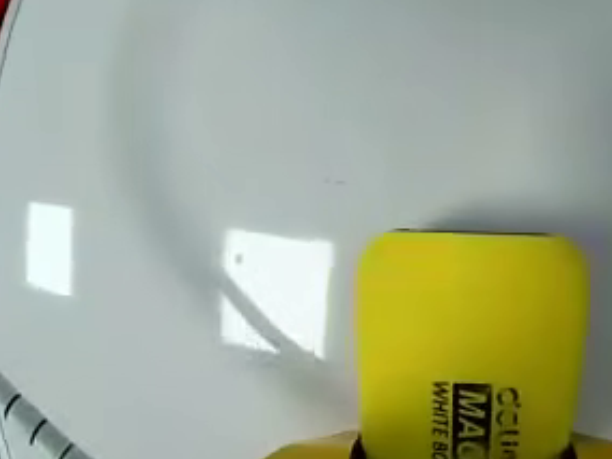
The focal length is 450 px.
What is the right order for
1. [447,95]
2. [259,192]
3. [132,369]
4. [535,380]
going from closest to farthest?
[535,380] → [447,95] → [259,192] → [132,369]

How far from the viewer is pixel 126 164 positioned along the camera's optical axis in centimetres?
17.1

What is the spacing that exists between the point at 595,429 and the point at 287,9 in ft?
0.57

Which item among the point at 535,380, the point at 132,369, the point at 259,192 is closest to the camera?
the point at 535,380

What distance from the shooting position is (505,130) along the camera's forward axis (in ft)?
0.40

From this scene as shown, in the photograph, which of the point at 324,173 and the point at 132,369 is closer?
the point at 324,173

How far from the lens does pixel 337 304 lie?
5.55 inches

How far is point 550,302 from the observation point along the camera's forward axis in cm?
7.8

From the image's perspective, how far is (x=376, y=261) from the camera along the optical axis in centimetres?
9.0

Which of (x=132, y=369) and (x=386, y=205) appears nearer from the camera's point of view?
(x=386, y=205)

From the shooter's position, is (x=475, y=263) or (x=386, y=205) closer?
(x=475, y=263)

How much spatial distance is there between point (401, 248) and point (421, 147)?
5.3cm

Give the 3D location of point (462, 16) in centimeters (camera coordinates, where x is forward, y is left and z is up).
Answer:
(12.6, -4.5, 6.8)

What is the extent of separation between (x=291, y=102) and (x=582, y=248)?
0.10m

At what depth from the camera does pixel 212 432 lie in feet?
0.53

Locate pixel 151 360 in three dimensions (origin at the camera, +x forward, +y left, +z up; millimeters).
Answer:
(169, 64, -49)

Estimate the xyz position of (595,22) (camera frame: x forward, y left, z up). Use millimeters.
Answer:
(111, -85, 68)

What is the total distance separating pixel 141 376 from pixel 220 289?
0.06 metres

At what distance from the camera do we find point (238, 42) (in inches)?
6.05

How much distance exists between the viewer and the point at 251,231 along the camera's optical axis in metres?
0.15

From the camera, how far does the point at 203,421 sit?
0.16 m

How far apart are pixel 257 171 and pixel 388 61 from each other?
0.179 ft

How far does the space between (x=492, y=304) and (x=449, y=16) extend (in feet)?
0.31
